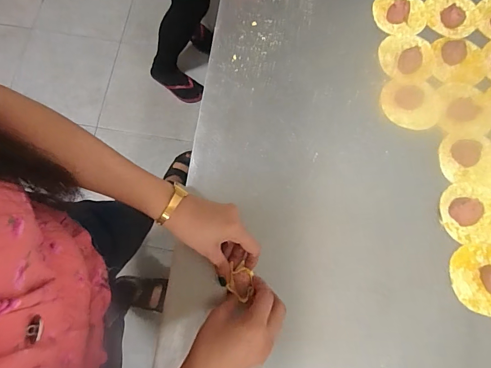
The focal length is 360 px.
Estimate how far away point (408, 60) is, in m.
0.534
